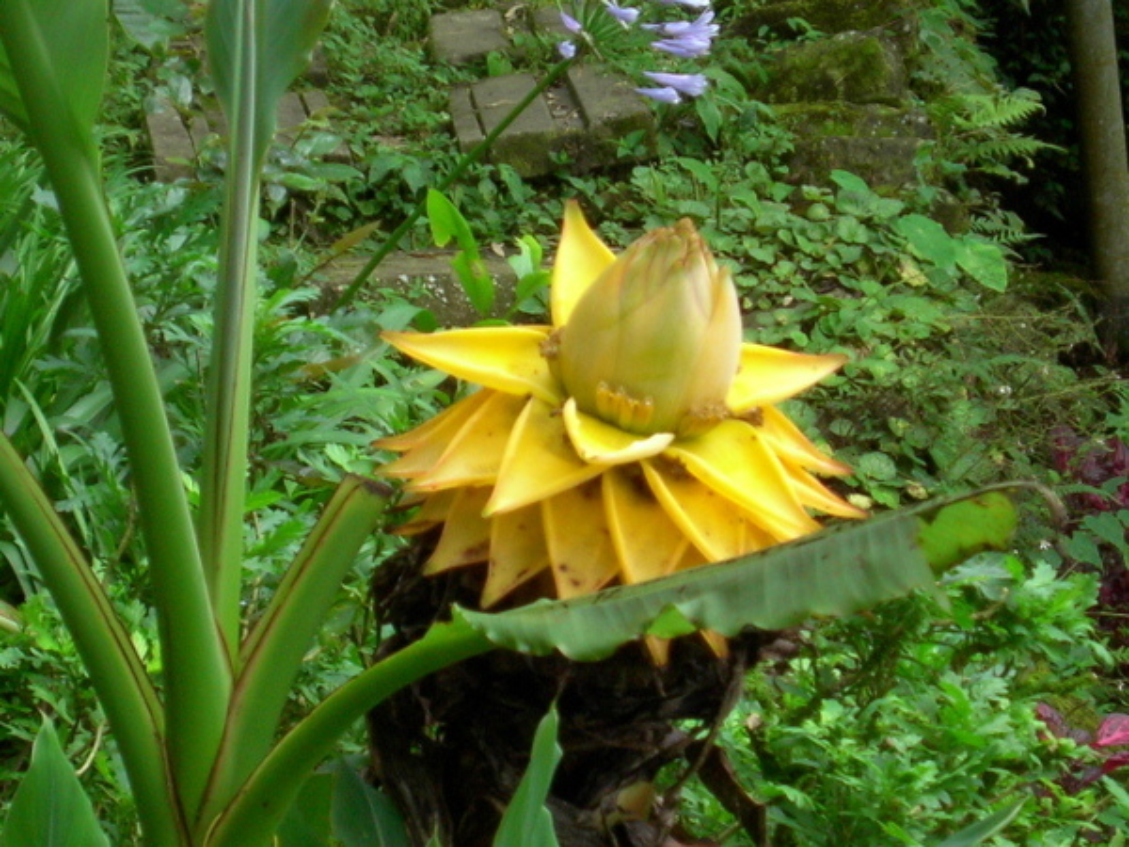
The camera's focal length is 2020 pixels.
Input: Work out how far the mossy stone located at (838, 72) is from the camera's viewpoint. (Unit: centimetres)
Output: Roughly 329.5 cm.
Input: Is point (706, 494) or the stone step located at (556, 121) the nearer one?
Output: Point (706, 494).
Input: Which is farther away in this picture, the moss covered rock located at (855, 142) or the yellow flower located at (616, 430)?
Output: The moss covered rock.
